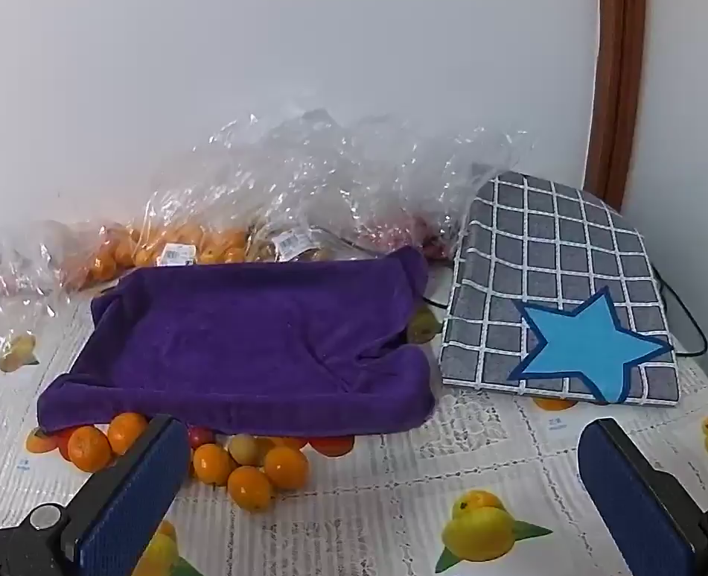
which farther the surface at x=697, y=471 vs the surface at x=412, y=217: The surface at x=412, y=217
